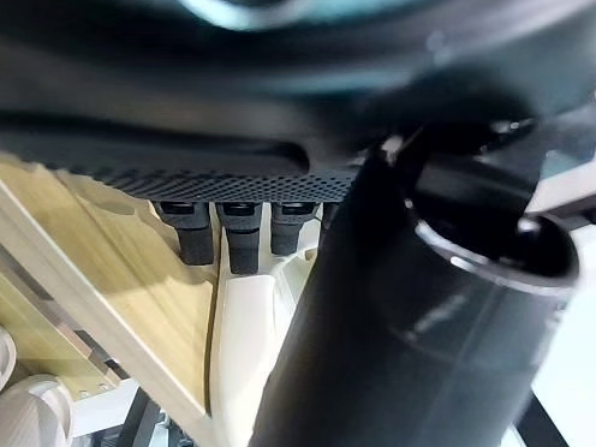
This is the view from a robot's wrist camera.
What's the camera depth reading for the spot at (143, 177) in mm? Just the number. 78
distance from camera to the spot at (204, 49) in mm? Just the number. 53
Measure the spot at (381, 381) to the spot at (143, 177), straight line. [mm] Just the number. 62
Could you estimate how far the spot at (1, 82) is from the camera in mm? Just the number. 54
farther from camera: the spot at (285, 75) than the spot at (272, 425)? (Y/N) N
